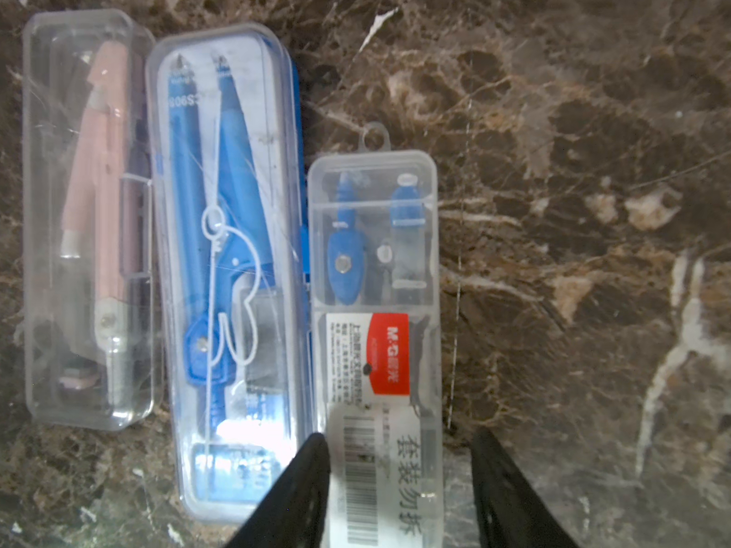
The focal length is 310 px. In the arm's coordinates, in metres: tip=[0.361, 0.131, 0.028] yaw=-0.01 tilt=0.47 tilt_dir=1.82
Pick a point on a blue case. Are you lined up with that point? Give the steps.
Blue case: at (228, 266)
Going straight down, the gripper lands at: (400, 446)
Gap right in the picture: about -0.059 m
Gap up in the picture: about 0.052 m
Picture right, in the arm's axes = (cos(yaw), sin(yaw)) = (cos(-0.01), sin(-0.01)) = (1.000, -0.010)
Picture up, in the arm's axes = (-sin(yaw), cos(yaw)) = (0.010, 1.000)
Move = gap right * picture right + gap up * picture up = -0.059 * (1.000, -0.010) + 0.052 * (0.010, 1.000) = (-0.058, 0.053) m
Target = tip + move = (0.361, 0.131) + (-0.058, 0.053) = (0.303, 0.184) m
Distance to move = sqrt((-0.058)^2 + 0.053^2) = 0.079 m
Lined up (within 0.02 m)? 0.079 >= 0.02, so no
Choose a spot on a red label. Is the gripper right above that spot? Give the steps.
Red label: at (390, 355)
Going straight down, the gripper lands at: (400, 446)
Gap right in the picture: about -0.002 m
Gap up in the picture: about 0.027 m
Picture right, in the arm's axes = (cos(yaw), sin(yaw)) = (cos(-0.01), sin(-0.01)) = (1.000, -0.010)
Picture up, in the arm's axes = (-sin(yaw), cos(yaw)) = (0.010, 1.000)
Move = gap right * picture right + gap up * picture up = -0.002 * (1.000, -0.010) + 0.027 * (0.010, 1.000) = (-0.002, 0.027) m
Target = tip + move = (0.361, 0.131) + (-0.002, 0.027) = (0.359, 0.158) m
Distance to move = sqrt((-0.002)^2 + 0.027^2) = 0.027 m
Lined up (within 0.02 m)? 0.027 >= 0.02, so no
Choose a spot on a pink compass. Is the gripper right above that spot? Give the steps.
Pink compass: at (87, 217)
Going straight down, the gripper lands at: (400, 446)
Gap right in the picture: about -0.120 m
Gap up in the picture: about 0.069 m
Picture right, in the arm's axes = (cos(yaw), sin(yaw)) = (cos(-0.01), sin(-0.01)) = (1.000, -0.010)
Picture up, in the arm's axes = (-sin(yaw), cos(yaw)) = (0.010, 1.000)
Move = gap right * picture right + gap up * picture up = -0.120 * (1.000, -0.010) + 0.069 * (0.010, 1.000) = (-0.119, 0.070) m
Target = tip + move = (0.361, 0.131) + (-0.119, 0.070) = (0.242, 0.201) m
Distance to move = sqrt((-0.119)^2 + 0.070^2) = 0.138 m
Lined up (within 0.02 m)? 0.138 >= 0.02, so no
